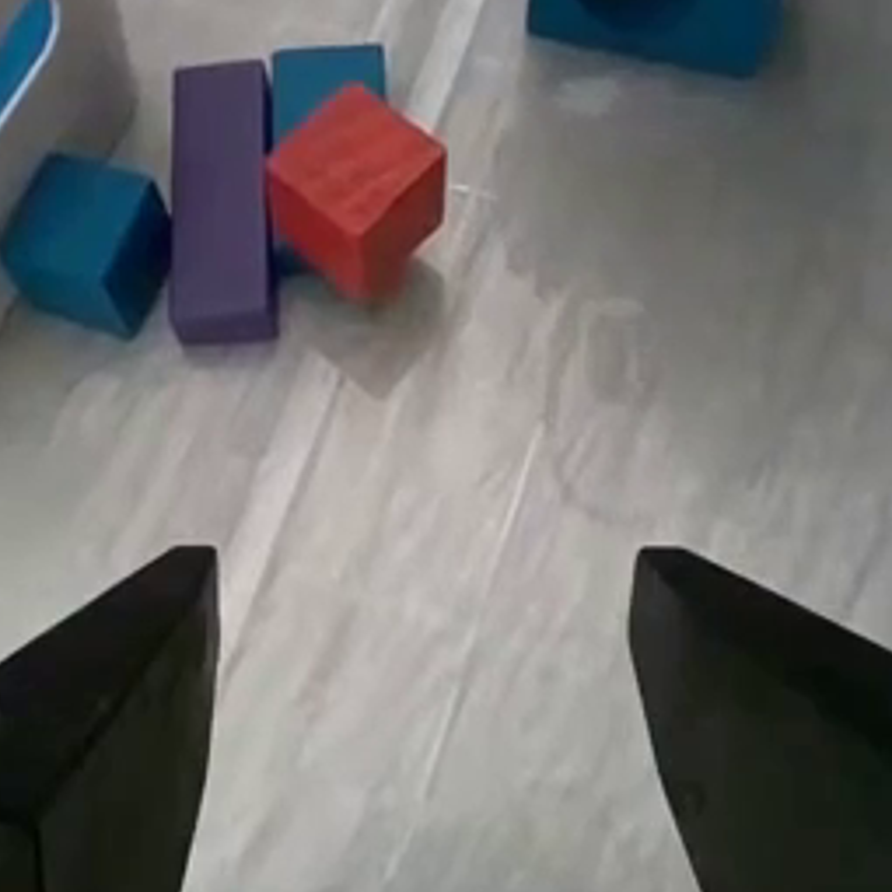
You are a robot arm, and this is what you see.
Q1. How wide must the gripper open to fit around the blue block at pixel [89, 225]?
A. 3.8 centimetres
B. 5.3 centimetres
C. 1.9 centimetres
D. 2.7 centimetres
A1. A

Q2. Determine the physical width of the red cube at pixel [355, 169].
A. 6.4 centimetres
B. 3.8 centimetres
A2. B

